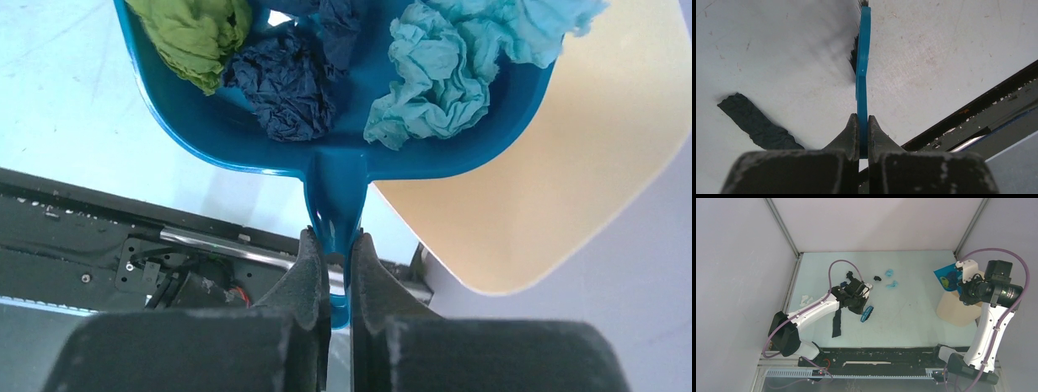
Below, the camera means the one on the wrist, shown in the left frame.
closest between the bin seen at <575, 160> and the dustpan seen at <337, 172> ... The dustpan
closest to lens, point <644, 377> or point <322, 233> ... Point <322, 233>
camera depth of point <84, 153> ... 0.399 m
distance camera to point <318, 31> ... 0.112 m
3D distance between point <644, 377> and the dustpan seen at <337, 172> ... 0.289 m
point <322, 233>–the bin seen at <575, 160> distance ... 0.252 m
point <601, 89> vs point <551, 127> closest ... Point <601, 89>
distance from point <601, 89> to point <376, 97> ... 0.247 m
